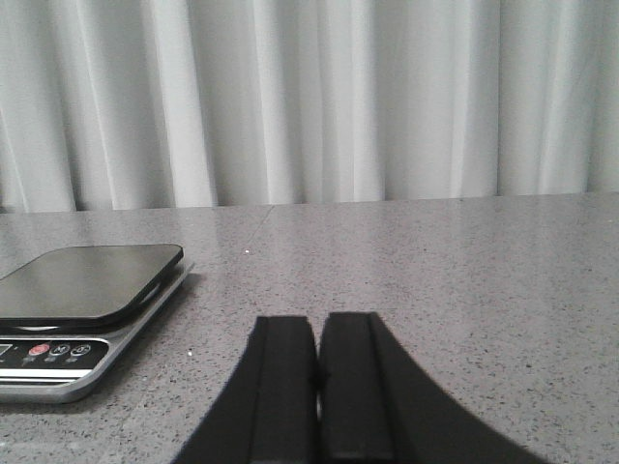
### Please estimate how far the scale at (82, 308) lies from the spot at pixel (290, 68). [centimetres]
45.9 cm

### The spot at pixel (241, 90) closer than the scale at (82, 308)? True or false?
False

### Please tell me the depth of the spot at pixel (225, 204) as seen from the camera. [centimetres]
75.3 cm

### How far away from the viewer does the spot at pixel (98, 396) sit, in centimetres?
30.0 cm

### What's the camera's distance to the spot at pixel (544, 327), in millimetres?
344 mm

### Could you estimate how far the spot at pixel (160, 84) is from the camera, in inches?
28.2 in

